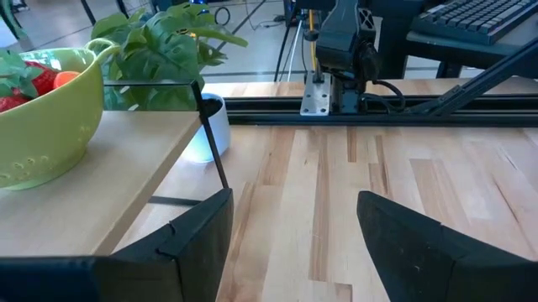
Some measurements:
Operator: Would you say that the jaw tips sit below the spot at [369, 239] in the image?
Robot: No.
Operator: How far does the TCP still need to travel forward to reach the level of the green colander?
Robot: 0.067 m.
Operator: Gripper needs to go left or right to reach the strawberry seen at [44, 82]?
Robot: Left.
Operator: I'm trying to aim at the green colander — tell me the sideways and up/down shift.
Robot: 0.150 m left and 0.013 m up.
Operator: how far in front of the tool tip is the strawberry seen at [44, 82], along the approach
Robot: 0.111 m.
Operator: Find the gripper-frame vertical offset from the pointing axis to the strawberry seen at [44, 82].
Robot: 0.036 m up.
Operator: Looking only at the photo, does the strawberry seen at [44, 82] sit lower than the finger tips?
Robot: No.
